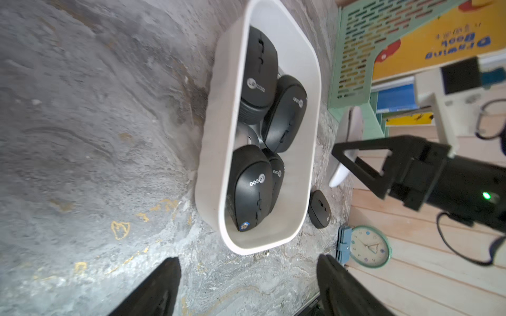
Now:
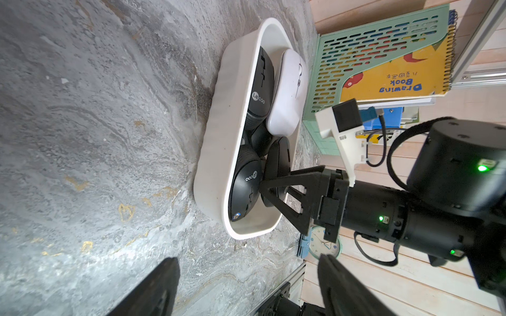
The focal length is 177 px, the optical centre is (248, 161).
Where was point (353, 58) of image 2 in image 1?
[386, 25]
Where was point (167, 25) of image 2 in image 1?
[146, 27]
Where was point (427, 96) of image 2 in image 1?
[501, 50]
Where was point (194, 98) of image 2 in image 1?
[186, 100]
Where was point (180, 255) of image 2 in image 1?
[188, 269]
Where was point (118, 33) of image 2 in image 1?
[90, 44]
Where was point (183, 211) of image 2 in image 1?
[186, 223]
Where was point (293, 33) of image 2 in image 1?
[305, 12]
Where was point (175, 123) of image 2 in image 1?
[167, 130]
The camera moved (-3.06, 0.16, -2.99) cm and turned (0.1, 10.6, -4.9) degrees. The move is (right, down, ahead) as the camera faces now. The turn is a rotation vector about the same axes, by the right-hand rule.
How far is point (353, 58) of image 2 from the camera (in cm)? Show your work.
Match in image 1: (386, 25)
Lens distortion: small, but non-square pixels can throw off triangulation
Depth by eye ≈ 45.7 cm
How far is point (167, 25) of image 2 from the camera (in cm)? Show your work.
Match in image 1: (146, 27)
Lens distortion: small, but non-square pixels can throw off triangulation
Depth by eye ≈ 16.8 cm
